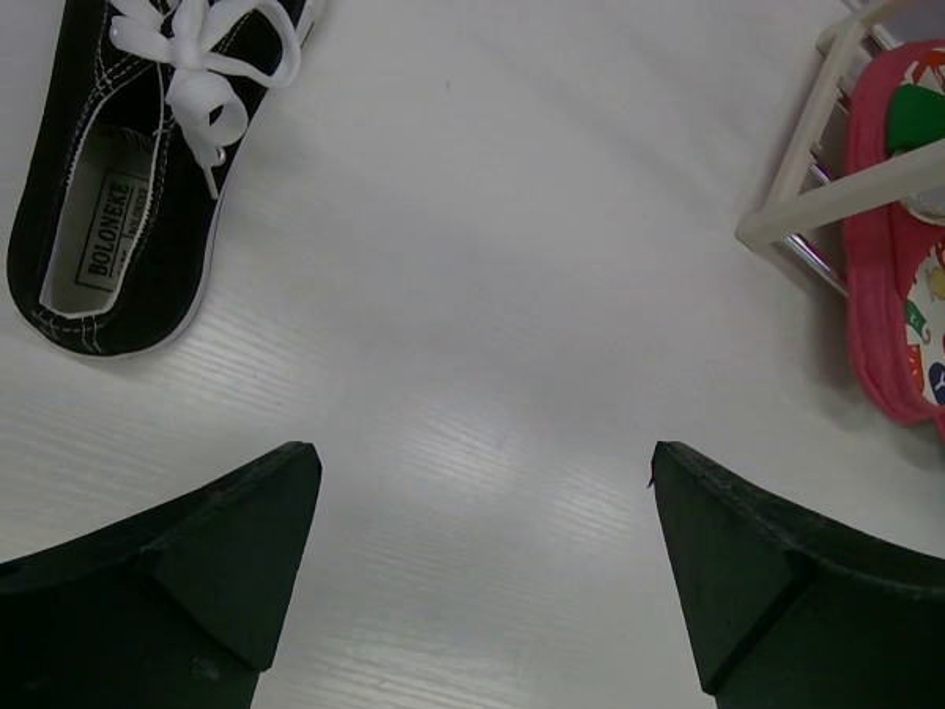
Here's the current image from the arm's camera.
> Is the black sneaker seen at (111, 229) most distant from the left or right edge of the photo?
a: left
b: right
b
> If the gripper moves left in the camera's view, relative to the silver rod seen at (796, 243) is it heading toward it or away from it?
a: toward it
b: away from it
b
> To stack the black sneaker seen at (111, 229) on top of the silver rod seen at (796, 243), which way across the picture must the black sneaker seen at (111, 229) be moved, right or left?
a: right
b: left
a
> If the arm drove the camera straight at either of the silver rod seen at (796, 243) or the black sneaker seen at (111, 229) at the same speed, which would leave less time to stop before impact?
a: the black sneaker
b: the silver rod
a
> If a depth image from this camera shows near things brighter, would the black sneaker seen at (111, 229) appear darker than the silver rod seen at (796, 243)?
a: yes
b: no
b
